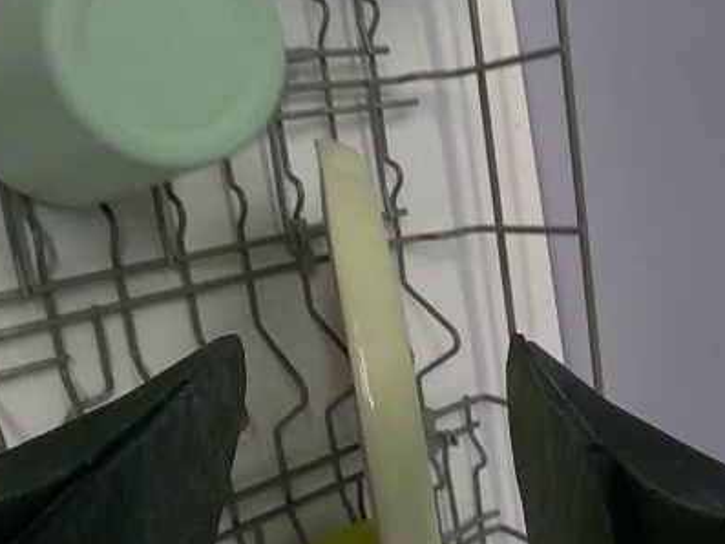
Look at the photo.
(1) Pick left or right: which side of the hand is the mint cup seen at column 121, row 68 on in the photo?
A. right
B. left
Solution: B
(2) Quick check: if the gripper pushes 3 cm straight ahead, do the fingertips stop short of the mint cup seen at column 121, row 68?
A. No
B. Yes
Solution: B
